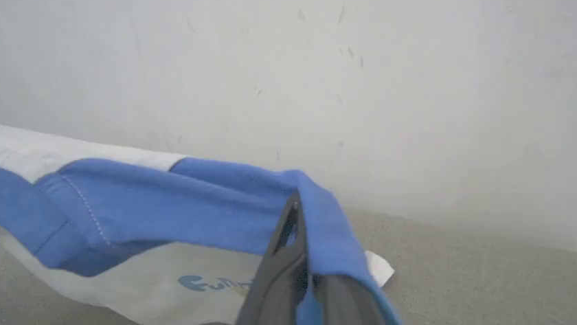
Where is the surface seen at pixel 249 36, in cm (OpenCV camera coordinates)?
(-6.3, -20.3, 54.8)

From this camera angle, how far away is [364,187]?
638mm

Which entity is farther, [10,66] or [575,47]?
[10,66]

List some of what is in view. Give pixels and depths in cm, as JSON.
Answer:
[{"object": "cloth", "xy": [149, 200], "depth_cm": 12.4}]

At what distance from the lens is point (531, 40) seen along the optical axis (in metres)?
0.412

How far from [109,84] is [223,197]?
2.342ft

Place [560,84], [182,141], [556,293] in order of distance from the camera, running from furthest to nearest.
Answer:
[182,141] → [560,84] → [556,293]

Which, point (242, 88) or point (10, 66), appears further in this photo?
point (10, 66)

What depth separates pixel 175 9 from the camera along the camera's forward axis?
0.567m

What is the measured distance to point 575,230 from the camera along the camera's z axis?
53.5 cm

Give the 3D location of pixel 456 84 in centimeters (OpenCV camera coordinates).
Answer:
(24.4, -11.4, 47.5)

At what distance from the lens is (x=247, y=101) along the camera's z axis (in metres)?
0.620

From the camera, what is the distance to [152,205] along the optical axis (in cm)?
12.3

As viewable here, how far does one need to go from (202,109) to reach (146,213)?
0.572 metres

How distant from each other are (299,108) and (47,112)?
2.123 feet

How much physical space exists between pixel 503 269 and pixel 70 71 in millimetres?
861

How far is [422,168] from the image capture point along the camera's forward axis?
57.3 cm

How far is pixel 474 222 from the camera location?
59.6 centimetres
